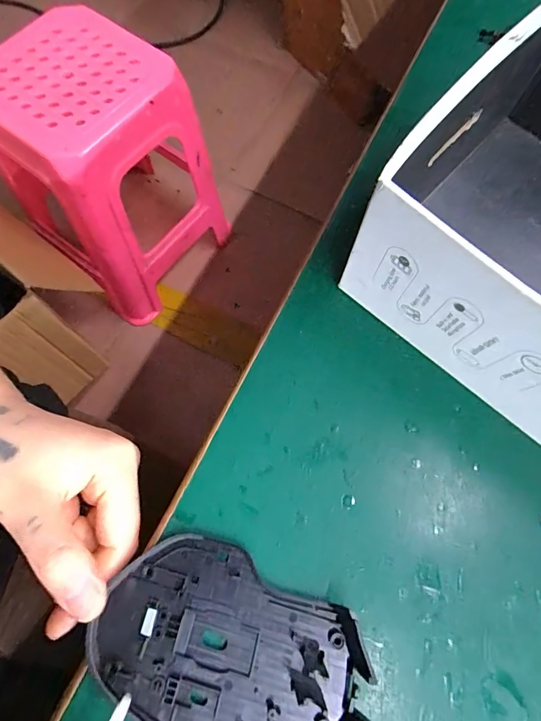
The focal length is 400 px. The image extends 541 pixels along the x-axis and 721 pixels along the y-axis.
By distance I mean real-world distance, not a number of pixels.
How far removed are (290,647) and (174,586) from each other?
0.057 metres

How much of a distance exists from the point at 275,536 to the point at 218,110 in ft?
4.413

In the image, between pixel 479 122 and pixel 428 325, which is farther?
pixel 479 122

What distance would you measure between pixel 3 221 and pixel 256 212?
0.662 metres

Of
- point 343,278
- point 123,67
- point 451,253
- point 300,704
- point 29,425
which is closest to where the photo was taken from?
point 451,253

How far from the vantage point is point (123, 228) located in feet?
2.478

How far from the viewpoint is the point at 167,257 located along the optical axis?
899mm

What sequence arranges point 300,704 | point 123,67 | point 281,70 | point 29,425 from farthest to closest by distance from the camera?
point 281,70 > point 123,67 > point 29,425 > point 300,704

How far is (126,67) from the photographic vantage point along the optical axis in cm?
64.7

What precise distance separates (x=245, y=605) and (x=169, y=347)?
2.917 feet

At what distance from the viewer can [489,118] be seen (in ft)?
0.805

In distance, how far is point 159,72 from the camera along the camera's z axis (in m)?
0.650

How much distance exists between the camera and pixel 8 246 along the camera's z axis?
708 millimetres

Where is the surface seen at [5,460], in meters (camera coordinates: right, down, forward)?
(-0.123, 0.046, 0.182)

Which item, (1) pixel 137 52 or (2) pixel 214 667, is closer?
(2) pixel 214 667

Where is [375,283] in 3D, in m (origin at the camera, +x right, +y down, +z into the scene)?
(0.053, -0.040, 0.204)

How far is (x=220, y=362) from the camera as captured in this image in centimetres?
100.7

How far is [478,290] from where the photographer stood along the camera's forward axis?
0.507 feet

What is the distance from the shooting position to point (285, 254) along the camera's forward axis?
1087mm

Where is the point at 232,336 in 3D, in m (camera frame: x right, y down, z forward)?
(-0.099, -0.064, 1.007)

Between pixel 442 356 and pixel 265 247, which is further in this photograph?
pixel 265 247

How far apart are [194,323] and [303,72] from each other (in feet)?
3.230
